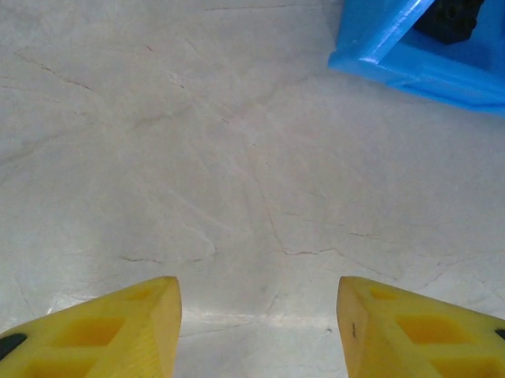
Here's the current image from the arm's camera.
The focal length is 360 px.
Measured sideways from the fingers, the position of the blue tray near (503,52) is 18.0 centimeters to the right.
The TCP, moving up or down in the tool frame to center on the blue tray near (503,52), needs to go 3.2 centimeters up.
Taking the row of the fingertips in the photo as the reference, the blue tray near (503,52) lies above it.
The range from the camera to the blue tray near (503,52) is 25.6 centimeters.
